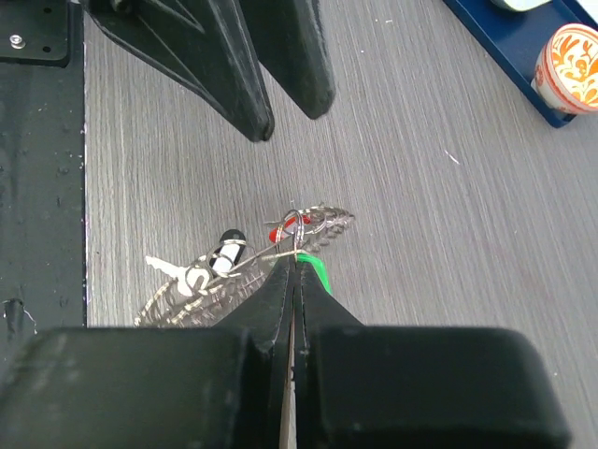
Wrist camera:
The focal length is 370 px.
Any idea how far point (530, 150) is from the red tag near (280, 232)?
34.7 cm
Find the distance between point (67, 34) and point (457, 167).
40.7 cm
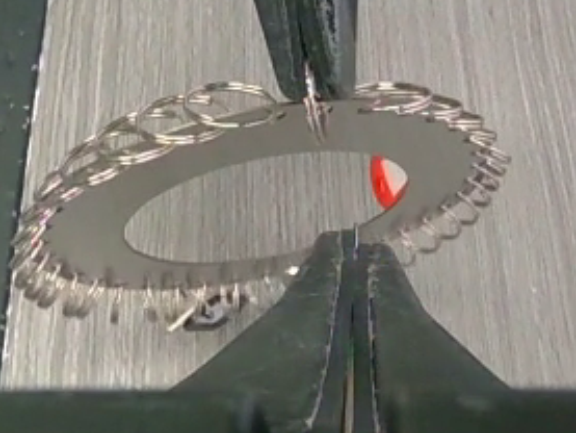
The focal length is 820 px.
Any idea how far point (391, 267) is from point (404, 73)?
32.9 cm
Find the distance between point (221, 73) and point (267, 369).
35.1 cm
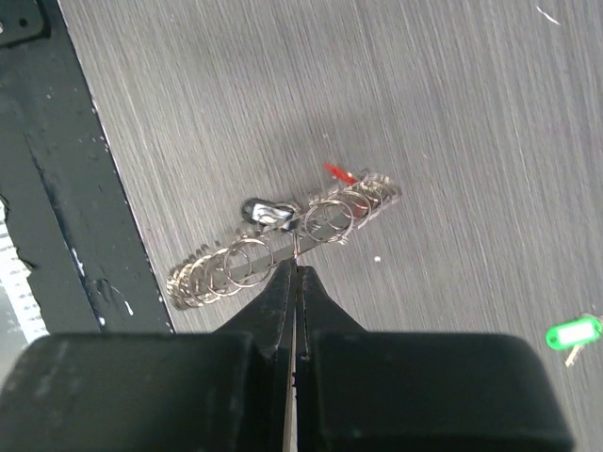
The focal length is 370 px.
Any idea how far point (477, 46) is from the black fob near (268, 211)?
21.6 cm
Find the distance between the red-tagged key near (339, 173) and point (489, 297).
17.4 cm
